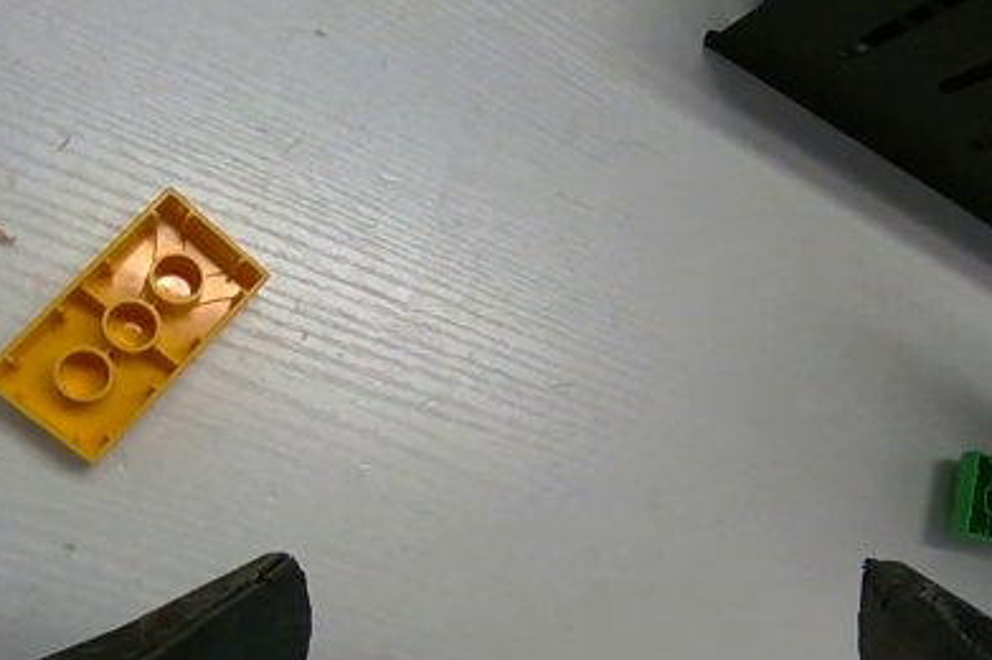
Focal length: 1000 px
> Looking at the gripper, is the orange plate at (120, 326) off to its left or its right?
Left
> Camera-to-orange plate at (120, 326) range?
Around 24.6 centimeters
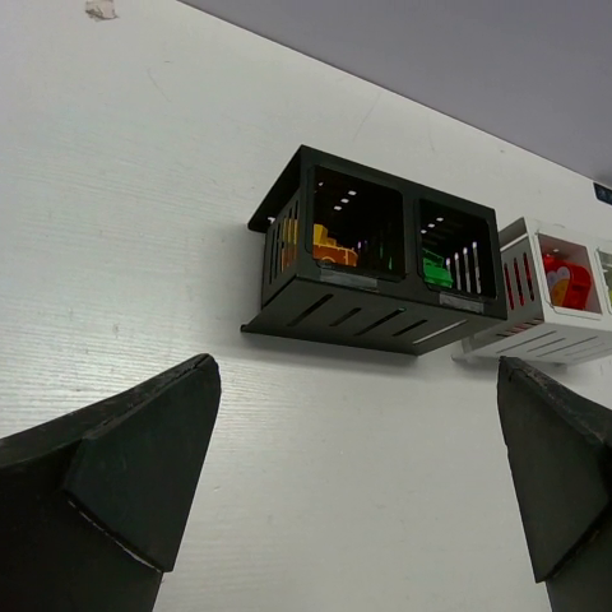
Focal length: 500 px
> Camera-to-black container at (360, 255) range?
Around 45.0 centimeters
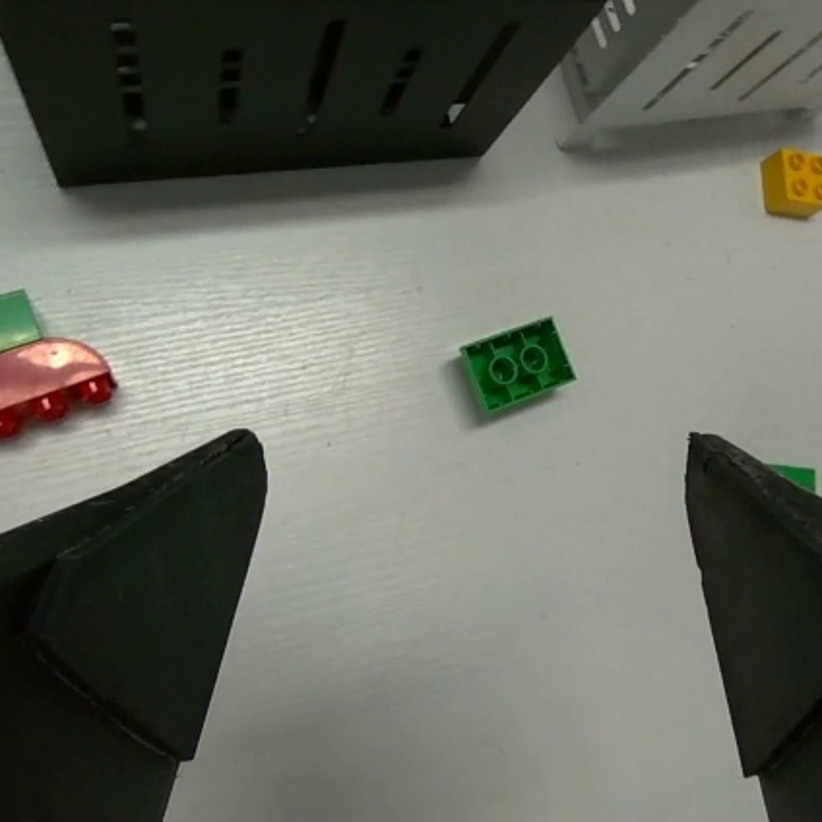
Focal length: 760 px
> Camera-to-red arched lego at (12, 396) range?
Around 25.7 centimeters
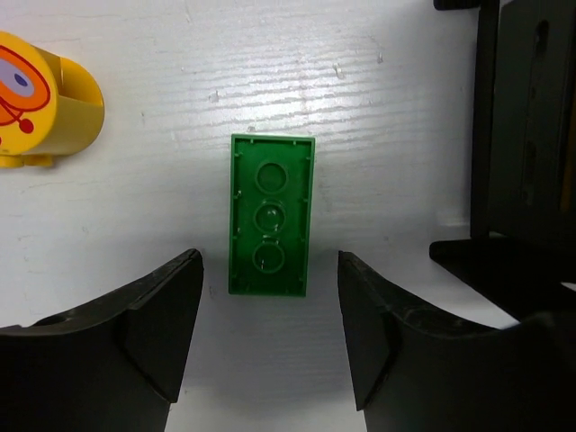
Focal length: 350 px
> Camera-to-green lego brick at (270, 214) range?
Around 14.2 centimeters
